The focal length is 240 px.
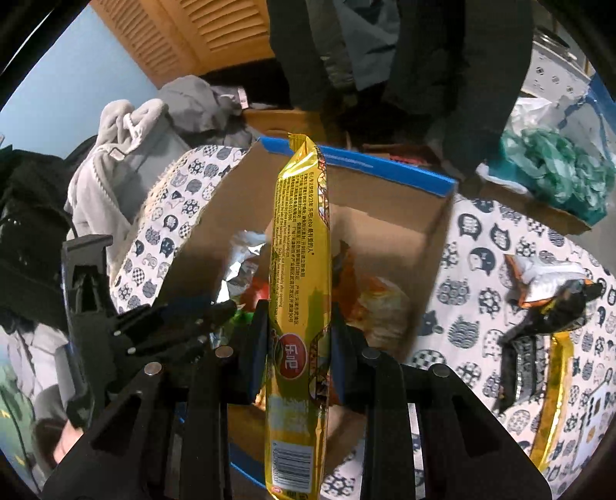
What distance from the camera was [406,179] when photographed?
20.1 cm

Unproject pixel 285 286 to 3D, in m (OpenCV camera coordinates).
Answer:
(-0.006, 0.017, 0.105)

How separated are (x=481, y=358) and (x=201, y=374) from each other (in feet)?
0.907

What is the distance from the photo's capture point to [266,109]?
2.449ft

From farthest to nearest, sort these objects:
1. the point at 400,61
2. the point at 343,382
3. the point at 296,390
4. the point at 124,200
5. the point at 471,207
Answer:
the point at 124,200, the point at 400,61, the point at 471,207, the point at 296,390, the point at 343,382

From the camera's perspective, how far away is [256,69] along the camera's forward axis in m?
0.592

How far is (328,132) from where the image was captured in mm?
709

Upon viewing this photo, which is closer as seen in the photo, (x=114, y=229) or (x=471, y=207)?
(x=471, y=207)

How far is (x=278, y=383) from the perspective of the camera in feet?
0.302

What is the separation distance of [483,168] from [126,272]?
736 millimetres

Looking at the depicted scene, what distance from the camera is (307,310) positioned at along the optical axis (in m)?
0.100

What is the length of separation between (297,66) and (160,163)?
1.232 ft

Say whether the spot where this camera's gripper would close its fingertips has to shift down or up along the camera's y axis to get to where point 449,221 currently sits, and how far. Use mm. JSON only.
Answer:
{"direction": "up", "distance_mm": 58}

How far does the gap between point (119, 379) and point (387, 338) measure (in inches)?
7.59

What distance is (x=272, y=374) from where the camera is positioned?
0.312 feet

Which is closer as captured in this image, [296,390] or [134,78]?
[296,390]

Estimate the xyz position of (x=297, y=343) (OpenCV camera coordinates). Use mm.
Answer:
(0, 40, 96)

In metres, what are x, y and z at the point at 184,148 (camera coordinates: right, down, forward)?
(-0.266, -0.237, 0.476)

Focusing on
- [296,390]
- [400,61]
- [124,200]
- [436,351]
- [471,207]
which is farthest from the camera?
[124,200]

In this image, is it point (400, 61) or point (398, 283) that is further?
point (400, 61)

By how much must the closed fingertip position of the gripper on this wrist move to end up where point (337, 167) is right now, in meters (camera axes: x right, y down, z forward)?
(0.041, -0.124, 0.114)

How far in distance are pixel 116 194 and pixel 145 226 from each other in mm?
97

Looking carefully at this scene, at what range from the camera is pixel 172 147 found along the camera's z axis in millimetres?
449

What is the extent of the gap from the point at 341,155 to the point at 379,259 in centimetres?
13.1

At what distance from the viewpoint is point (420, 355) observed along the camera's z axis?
0.694 feet

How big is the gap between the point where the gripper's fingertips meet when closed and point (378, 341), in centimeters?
8.9

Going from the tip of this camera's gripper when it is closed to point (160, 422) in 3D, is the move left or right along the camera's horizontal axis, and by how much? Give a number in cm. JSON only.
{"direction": "left", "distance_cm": 4.1}
